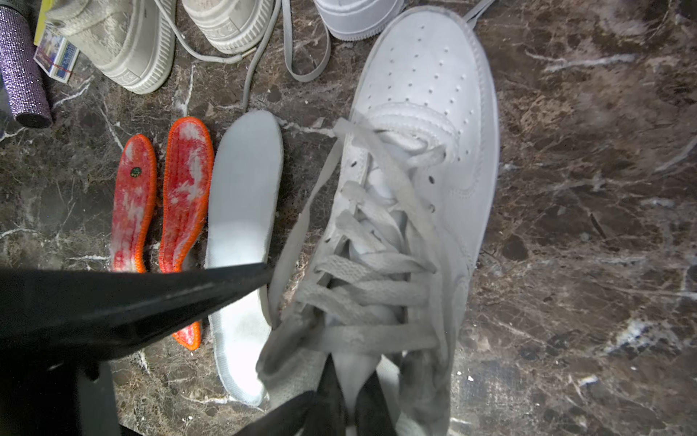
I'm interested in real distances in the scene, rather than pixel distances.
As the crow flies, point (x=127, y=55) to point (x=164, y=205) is 15 cm.
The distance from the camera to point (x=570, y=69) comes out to 17 cm.
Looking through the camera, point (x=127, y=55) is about 26 cm away.
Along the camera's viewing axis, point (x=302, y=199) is 23 cm out.
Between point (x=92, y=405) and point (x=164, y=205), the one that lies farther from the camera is point (x=164, y=205).
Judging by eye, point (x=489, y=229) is 18 cm from the camera.
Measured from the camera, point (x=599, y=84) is 16 cm away.
